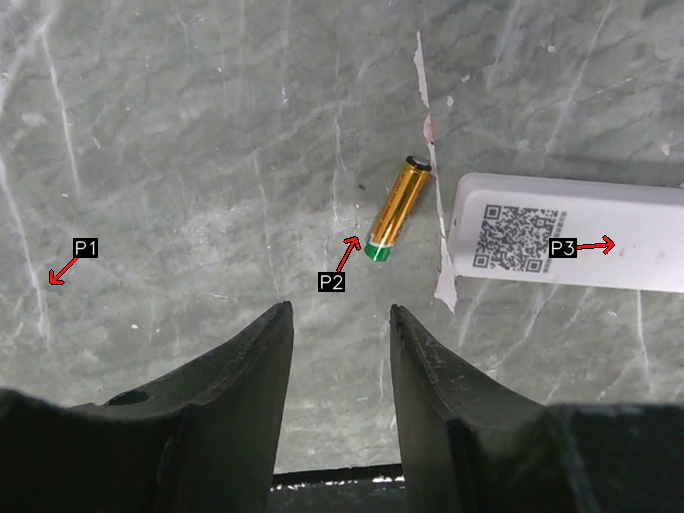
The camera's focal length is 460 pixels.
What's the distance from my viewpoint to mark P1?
0.215 meters
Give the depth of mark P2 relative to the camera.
0.191 meters
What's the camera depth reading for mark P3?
0.160 meters
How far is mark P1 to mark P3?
0.236 meters
